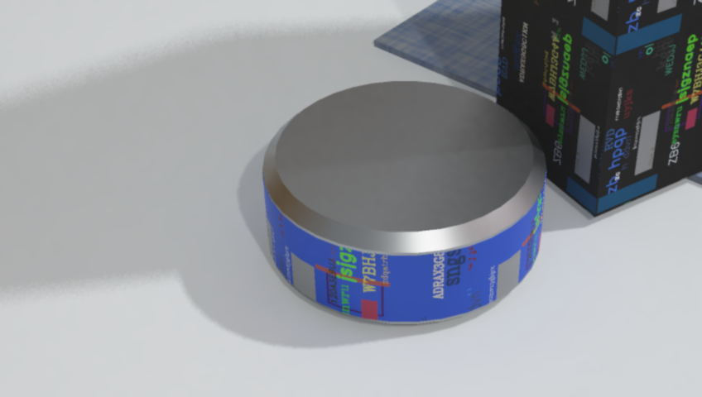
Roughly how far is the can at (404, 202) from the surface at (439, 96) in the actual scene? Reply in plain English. distance from the can at (404, 202) to the surface at (439, 96) is roughly 5.5 centimetres
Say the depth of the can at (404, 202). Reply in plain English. Seen from the camera, the can at (404, 202) lies at a depth of 35.6 centimetres.
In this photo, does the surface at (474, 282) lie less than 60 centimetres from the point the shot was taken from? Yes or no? yes
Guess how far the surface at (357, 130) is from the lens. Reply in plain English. The distance between the lens and the surface at (357, 130) is 38.5 centimetres.
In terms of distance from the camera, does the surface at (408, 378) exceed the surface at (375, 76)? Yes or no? no
